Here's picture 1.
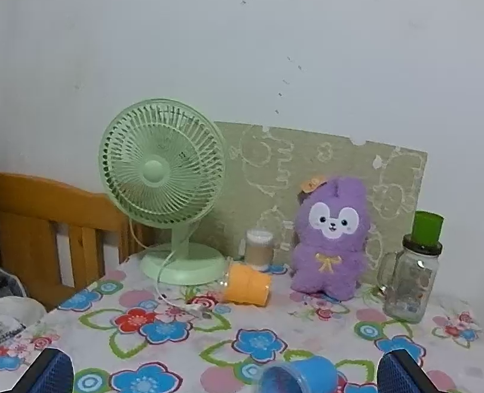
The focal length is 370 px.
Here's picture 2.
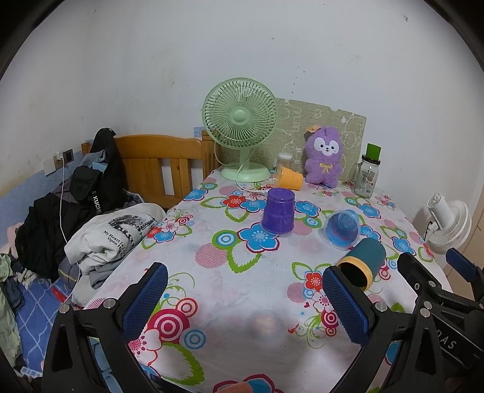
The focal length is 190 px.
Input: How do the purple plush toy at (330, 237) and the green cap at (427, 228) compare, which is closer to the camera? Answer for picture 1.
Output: The green cap is nearer.
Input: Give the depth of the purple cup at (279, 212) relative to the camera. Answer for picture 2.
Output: That's 34.2 cm.
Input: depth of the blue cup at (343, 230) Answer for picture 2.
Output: 35.8 cm from the camera.
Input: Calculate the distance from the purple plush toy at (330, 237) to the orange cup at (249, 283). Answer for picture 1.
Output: Estimated: 17.0 cm.
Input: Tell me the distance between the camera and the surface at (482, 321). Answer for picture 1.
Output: I'd estimate 65.2 cm.
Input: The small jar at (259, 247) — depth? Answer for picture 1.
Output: Approximately 71.6 cm.
